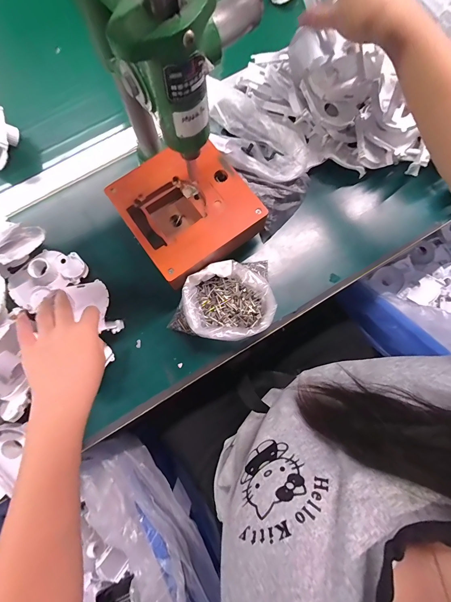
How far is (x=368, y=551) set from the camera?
0.197 metres

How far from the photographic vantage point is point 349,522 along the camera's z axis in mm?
209

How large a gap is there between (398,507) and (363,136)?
0.428m

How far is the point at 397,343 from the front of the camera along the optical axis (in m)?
0.601

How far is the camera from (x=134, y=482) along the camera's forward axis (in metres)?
0.474

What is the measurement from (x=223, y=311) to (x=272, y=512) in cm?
22.1

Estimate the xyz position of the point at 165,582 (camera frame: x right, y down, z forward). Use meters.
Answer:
(-0.096, 0.447, 0.462)

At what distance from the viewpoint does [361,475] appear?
231 millimetres

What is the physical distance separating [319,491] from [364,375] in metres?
0.121

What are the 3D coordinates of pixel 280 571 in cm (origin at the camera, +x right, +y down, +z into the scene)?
(3.8, 18.4, 19.8)

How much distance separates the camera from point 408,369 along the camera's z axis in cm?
27.4

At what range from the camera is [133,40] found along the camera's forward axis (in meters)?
0.173

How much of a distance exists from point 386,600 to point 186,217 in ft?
1.274

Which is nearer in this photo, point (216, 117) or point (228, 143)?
point (228, 143)

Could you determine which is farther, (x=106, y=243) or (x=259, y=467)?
(x=106, y=243)

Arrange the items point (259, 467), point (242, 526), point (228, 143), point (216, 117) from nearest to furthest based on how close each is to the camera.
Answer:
point (242, 526)
point (259, 467)
point (228, 143)
point (216, 117)

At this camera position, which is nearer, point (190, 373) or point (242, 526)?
point (242, 526)

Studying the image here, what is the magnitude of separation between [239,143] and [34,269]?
32.6cm

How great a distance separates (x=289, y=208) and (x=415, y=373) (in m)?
0.261

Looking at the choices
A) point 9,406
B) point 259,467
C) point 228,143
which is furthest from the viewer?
point 228,143

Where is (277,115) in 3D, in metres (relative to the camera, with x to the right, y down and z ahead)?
(0.076, -0.273, 0.429)

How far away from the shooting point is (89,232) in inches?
16.78

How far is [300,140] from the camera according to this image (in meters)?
0.419
